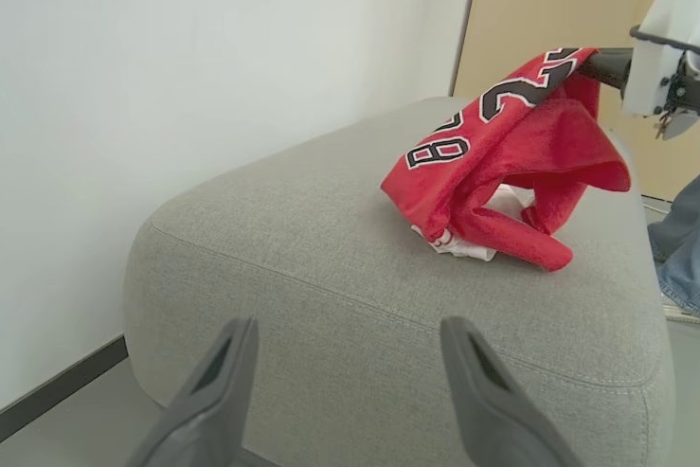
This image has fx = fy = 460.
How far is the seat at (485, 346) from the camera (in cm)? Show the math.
Real size ≈ 54.1 cm
Edges: (183, 193), (671, 441)
Apparent size = √((671 − 183)² + (441 − 193)²) = 547 px
Depth = focal length × real size / apparent size = 460 × 54.1 / 547 = 45.5 cm
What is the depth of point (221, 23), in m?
0.731
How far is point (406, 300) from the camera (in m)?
0.405
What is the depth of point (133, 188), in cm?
70.0
